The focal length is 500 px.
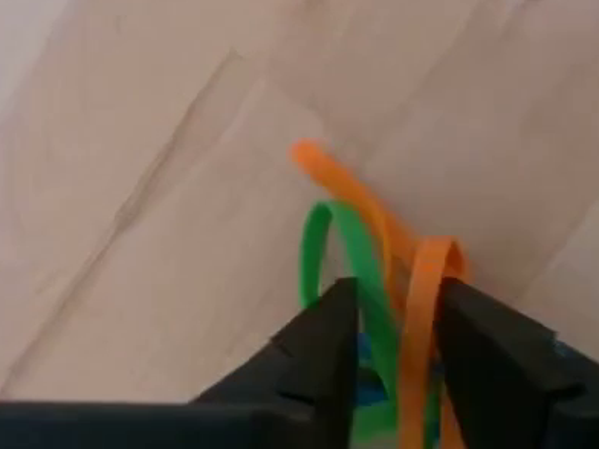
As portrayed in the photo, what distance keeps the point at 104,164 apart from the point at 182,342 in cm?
5.3

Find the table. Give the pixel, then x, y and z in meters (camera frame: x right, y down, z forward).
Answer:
[87,171], at (-0.057, -0.014, 0.141)

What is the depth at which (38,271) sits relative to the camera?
0.145m

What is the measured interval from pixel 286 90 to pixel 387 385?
7.4 cm

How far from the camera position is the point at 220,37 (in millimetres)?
130

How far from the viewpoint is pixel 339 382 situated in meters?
0.074

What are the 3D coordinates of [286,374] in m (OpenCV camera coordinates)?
(-0.002, 0.020, 0.065)

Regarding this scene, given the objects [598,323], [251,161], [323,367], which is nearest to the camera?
[323,367]

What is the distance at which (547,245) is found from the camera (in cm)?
10.6

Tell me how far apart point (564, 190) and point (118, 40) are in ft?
0.395

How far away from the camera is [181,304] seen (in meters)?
0.132

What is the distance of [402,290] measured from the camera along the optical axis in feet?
0.345

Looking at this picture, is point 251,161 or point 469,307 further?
point 251,161

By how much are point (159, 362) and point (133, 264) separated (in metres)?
0.027

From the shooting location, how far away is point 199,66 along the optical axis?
131mm

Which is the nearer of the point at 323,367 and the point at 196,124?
the point at 323,367

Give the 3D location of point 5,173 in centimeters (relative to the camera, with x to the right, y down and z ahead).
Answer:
(-8.3, -1.5, 14.9)

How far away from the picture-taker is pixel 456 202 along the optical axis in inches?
4.40
